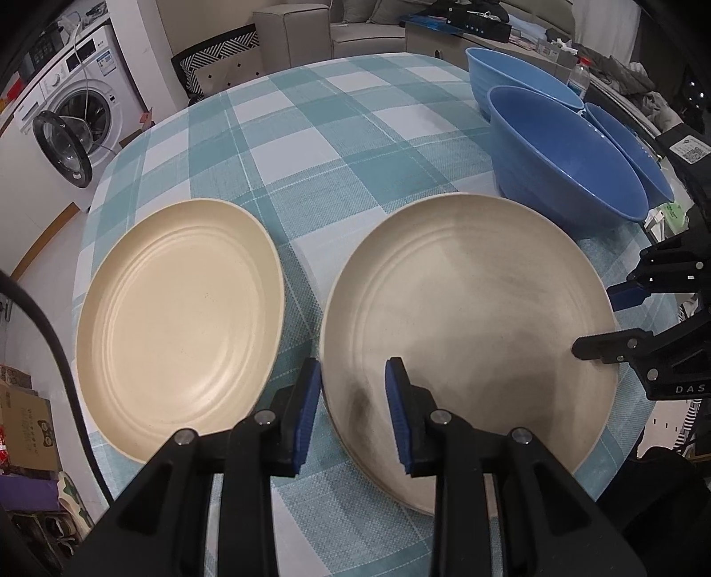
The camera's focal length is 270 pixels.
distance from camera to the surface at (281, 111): 28.5 cm
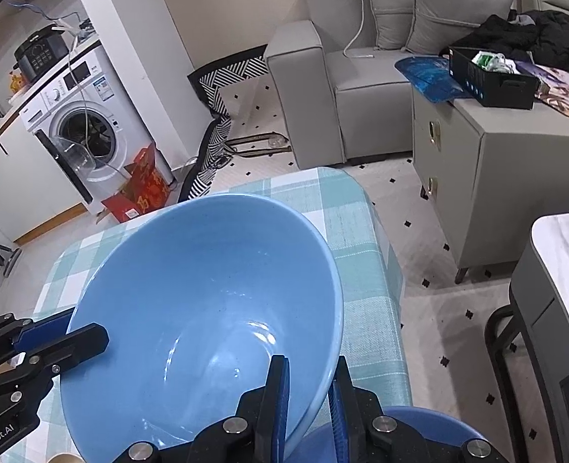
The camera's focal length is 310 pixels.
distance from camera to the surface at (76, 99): 109.1 cm
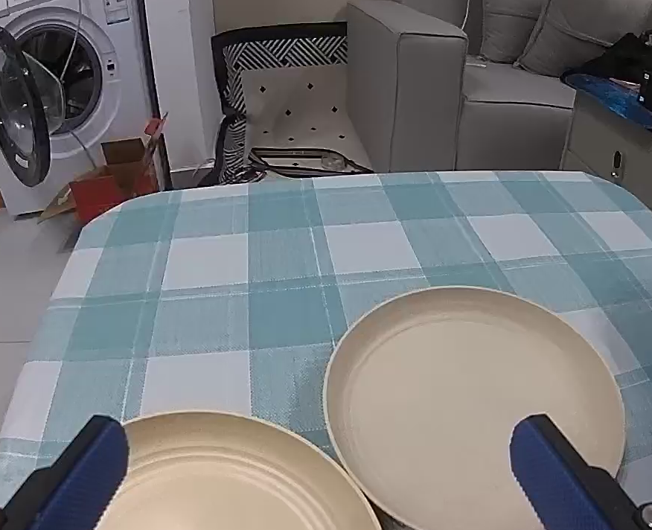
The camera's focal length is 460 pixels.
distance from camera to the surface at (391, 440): 26.2 cm
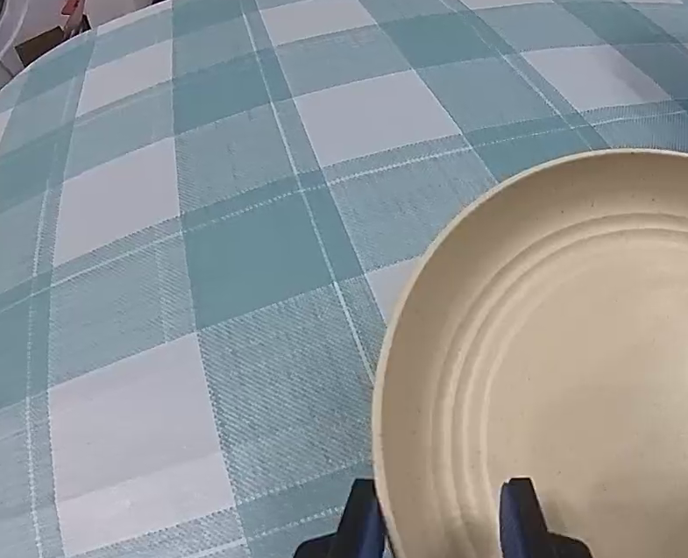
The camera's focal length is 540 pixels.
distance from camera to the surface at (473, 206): 15.9 cm
